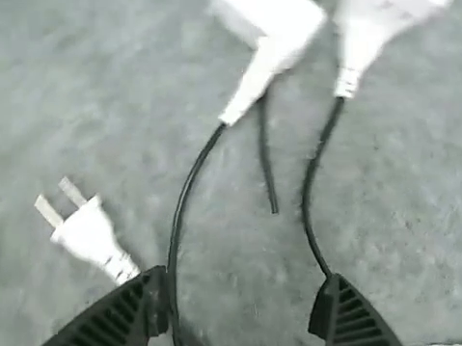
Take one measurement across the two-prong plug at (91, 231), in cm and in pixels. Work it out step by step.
Physical size ≈ 2.3 cm
Edges: (63, 247), (110, 221)
Size in the image = √((110 − 63)² + (247 − 221)²) = 54 px
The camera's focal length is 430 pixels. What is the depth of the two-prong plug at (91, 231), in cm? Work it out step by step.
Distance = focal length × physical size / size in the image = 430 × 2.3 / 54 = 18.3 cm
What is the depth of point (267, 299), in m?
0.22
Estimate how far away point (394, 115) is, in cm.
24.4
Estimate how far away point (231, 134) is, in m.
0.21
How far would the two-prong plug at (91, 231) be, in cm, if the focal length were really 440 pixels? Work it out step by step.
Distance = focal length × physical size / size in the image = 440 × 2.3 / 54 = 18.7 cm
